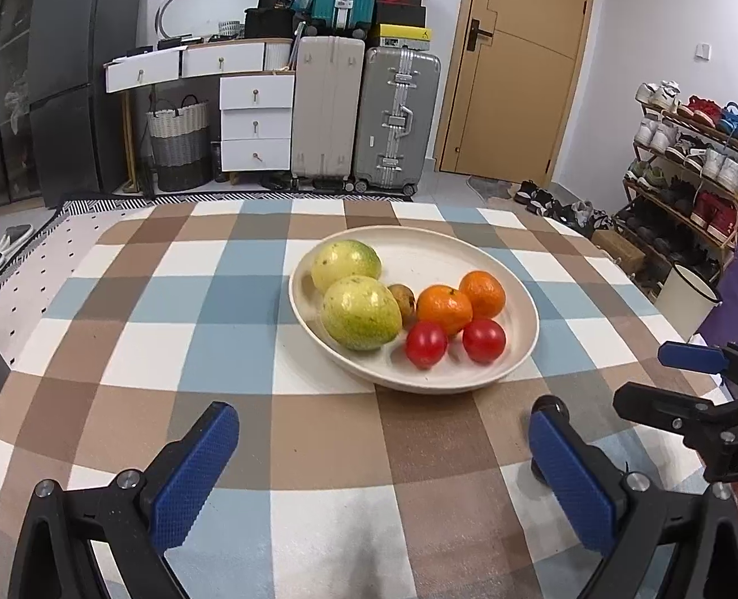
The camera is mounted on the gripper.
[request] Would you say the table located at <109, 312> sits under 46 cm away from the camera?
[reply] yes
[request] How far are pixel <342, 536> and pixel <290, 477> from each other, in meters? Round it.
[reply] 0.05 m
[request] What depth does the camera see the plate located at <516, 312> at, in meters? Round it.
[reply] 0.32 m
